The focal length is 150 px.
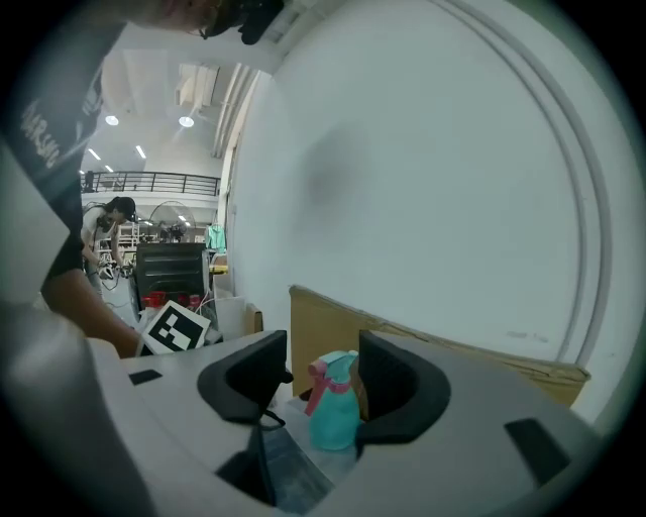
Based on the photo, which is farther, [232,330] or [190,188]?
[190,188]

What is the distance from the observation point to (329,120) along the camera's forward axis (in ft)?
1.130

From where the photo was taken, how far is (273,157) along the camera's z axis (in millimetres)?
660

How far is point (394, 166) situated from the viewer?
22.7 cm

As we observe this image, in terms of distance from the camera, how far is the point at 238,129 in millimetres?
3754

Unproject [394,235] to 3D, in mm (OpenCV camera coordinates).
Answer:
(121, -33, 235)

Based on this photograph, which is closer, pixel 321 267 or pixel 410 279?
pixel 410 279

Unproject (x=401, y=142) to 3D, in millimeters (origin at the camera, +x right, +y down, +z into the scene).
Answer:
(140, -197, 210)

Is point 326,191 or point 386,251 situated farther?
point 326,191

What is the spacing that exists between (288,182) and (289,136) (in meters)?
0.227

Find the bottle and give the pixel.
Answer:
(335, 412)

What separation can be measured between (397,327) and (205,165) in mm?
7863

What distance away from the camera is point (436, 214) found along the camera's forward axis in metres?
0.183

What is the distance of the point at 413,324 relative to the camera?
0.204m

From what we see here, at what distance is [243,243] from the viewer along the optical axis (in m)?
1.122

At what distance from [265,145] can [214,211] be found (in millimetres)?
6812

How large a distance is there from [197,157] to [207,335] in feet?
25.786

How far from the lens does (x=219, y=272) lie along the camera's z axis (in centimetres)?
171.1
